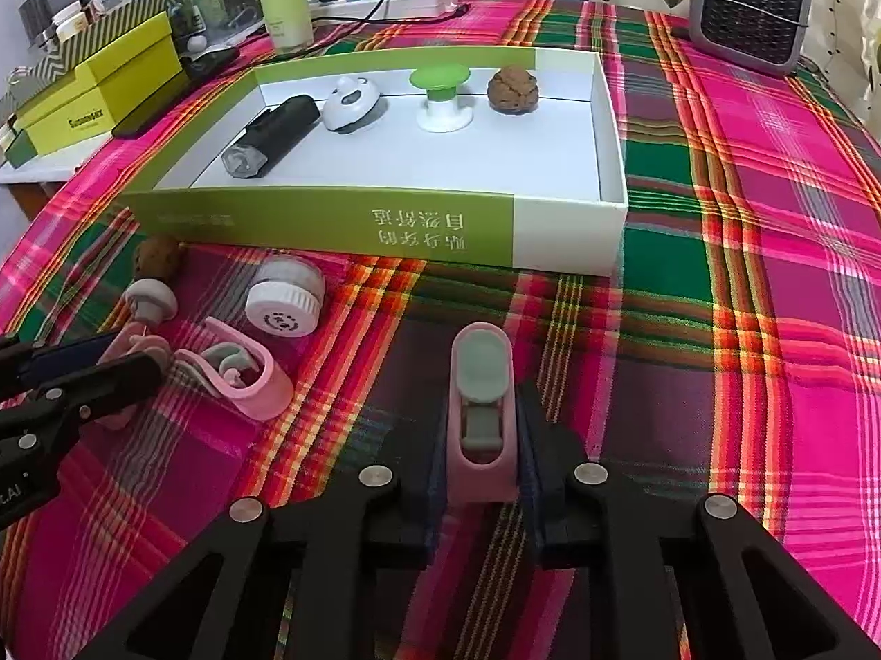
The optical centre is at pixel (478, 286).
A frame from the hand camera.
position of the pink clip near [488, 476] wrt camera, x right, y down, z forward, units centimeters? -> (0.3, 4.7, 9.8)
